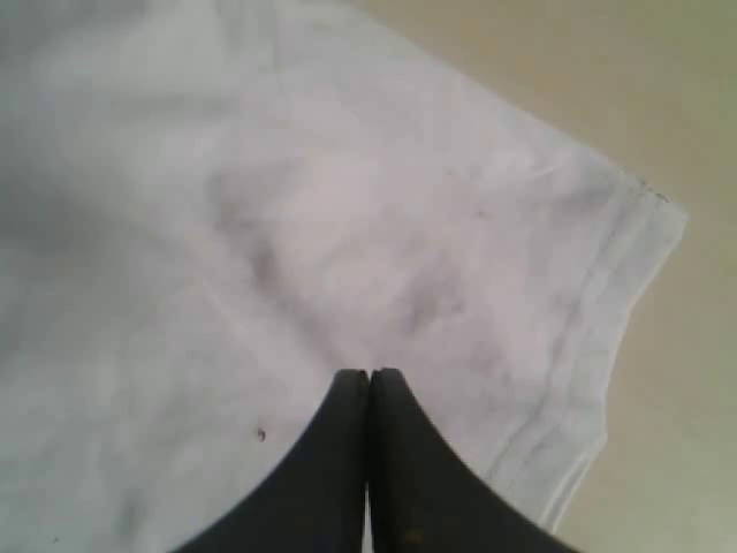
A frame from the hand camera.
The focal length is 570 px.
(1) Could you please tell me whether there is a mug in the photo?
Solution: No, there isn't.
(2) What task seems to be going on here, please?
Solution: Handling or folding a cloth
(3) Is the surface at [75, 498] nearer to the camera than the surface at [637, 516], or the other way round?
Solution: The surface at [75, 498].
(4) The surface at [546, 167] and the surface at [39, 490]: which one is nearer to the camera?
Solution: The surface at [39, 490].
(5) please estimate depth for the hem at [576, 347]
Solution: 190 mm.
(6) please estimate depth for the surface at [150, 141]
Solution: 176 mm.
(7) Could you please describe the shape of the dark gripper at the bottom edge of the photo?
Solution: Tapered, narrowing toward the top
